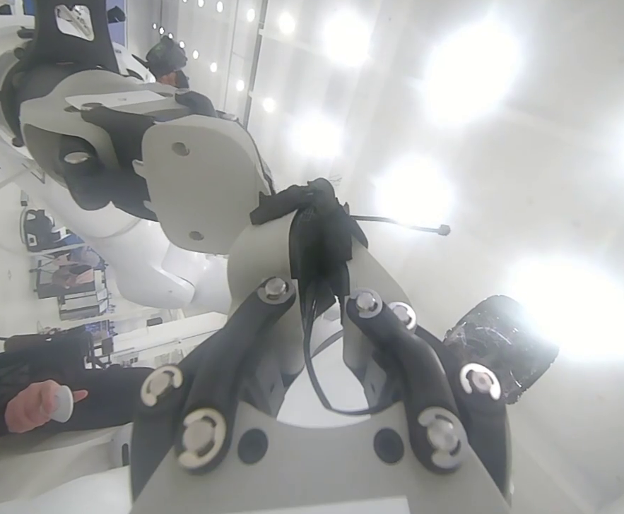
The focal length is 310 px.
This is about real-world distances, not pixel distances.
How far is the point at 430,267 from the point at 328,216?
474.1 centimetres

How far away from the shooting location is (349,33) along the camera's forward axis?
4269 millimetres

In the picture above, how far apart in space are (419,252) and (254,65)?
4.364 meters

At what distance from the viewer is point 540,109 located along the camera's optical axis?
3.357 m

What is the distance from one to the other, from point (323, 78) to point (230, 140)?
17.578ft

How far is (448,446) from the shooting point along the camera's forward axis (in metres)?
0.064

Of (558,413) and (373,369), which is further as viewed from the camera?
(558,413)

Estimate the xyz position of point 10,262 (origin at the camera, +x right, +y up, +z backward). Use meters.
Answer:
(-3.068, -0.014, -3.444)

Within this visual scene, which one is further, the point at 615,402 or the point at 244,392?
the point at 615,402

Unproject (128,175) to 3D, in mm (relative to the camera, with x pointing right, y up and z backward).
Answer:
(-76, 35, -132)

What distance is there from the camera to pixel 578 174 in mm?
3300

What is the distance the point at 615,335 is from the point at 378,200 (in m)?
3.252

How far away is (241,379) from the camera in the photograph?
7.8cm

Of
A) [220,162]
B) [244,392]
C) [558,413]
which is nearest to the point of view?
[244,392]

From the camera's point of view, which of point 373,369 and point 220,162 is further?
point 220,162

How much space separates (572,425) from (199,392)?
551.4 centimetres

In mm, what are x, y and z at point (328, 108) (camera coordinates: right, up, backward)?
(271, 2397, -4753)

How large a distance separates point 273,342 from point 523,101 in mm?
4621

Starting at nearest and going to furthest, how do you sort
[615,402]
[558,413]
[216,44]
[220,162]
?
[220,162], [615,402], [558,413], [216,44]

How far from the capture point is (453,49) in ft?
12.267

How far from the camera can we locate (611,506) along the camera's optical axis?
156.14 inches

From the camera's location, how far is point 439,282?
4476mm

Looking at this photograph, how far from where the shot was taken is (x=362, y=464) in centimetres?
6.5
